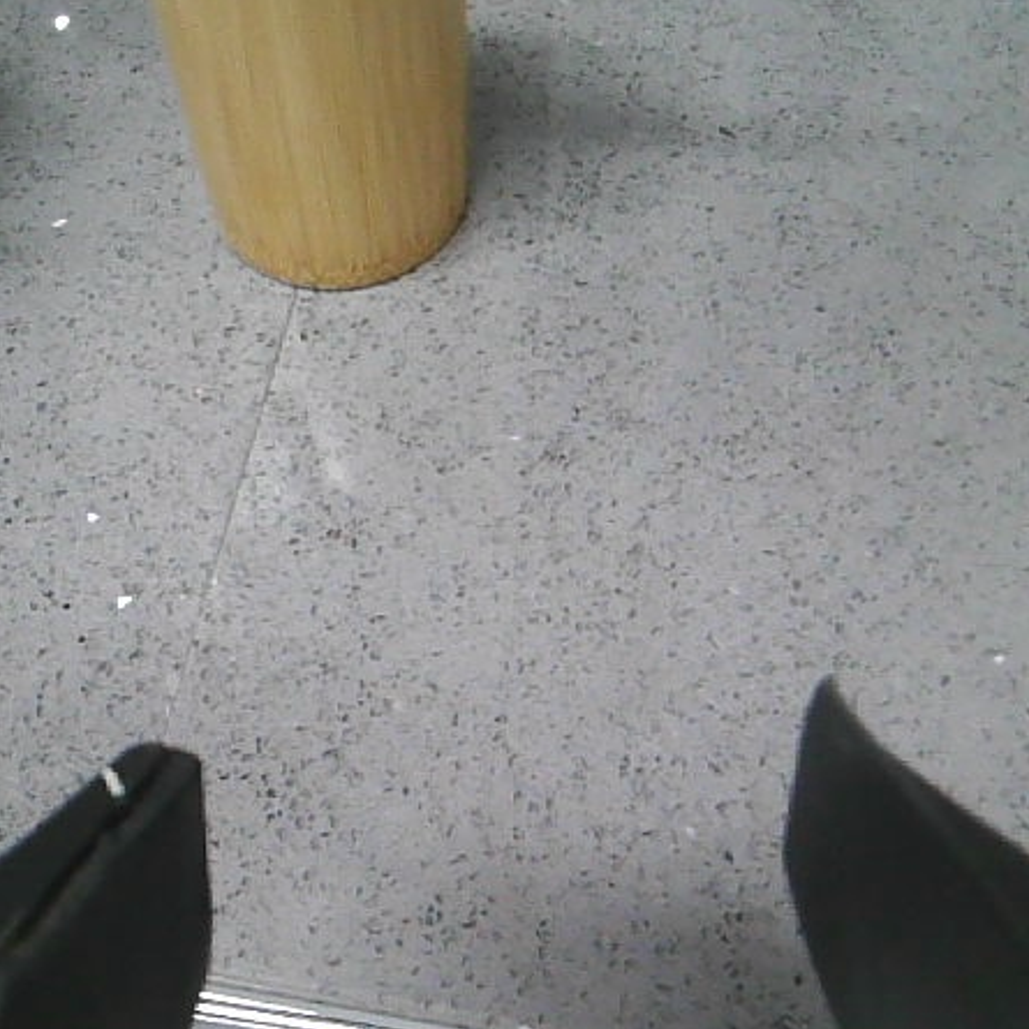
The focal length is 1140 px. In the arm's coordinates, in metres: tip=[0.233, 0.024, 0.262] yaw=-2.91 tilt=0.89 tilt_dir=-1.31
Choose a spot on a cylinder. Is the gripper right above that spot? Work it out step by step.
Cylinder: at (324, 119)
Where the gripper would land: (524, 1009)
Gap right in the image ≈ -0.041 m
Gap up in the image ≈ 0.196 m
Image right, in the arm's axes = (cos(yaw), sin(yaw)) = (cos(-2.91), sin(-2.91)) = (-0.973, -0.230)
Image up, in the arm's axes = (-sin(yaw), cos(yaw)) = (0.230, -0.973)
Move = gap right * image right + gap up * image up = -0.041 * (-0.973, -0.230) + 0.196 * (0.230, -0.973) = (0.085, -0.181) m
New position = tip + move = (0.233, 0.024) + (0.085, -0.181) = (0.318, -0.157) m
Length of the move = sqrt(0.085^2 + (-0.181)^2) = 0.200 m
Lined up (within 0.02 m)? 0.200 >= 0.02, so no
